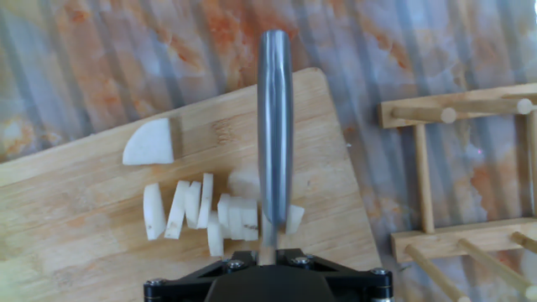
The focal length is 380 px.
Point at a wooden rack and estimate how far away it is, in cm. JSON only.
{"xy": [471, 239], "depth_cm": 31.7}
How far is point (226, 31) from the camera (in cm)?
31.4
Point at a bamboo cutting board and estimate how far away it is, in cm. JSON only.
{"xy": [79, 255], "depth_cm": 31.7}
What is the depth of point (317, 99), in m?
0.303
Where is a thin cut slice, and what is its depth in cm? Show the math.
Location: (148, 150)
Edge pixels: (127, 142), (171, 140)
Apparent span = √((171 − 127)² + (142 − 140)²) = 44 px
Actual span ≈ 3.4 cm
Depth = focal length × actual span / apparent span = 380 × 3.4 / 44 = 29.4 cm
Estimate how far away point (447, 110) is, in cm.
21.7
